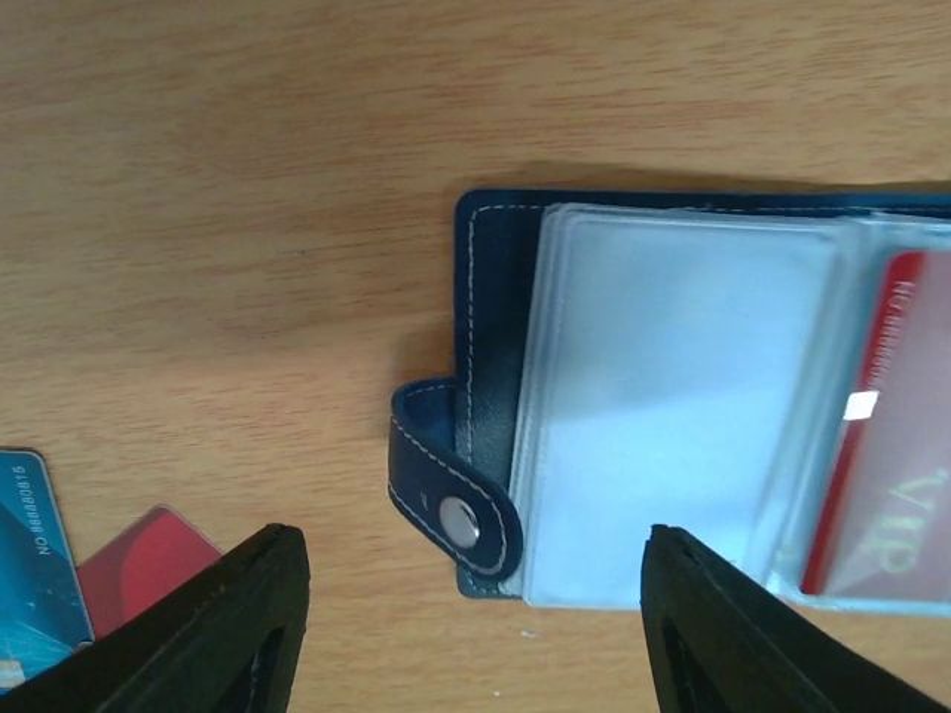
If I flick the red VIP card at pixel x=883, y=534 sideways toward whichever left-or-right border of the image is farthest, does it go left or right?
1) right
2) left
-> 2) left
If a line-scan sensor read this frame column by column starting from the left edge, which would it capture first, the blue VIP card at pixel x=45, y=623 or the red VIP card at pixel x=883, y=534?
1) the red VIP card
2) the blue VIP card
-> 2) the blue VIP card
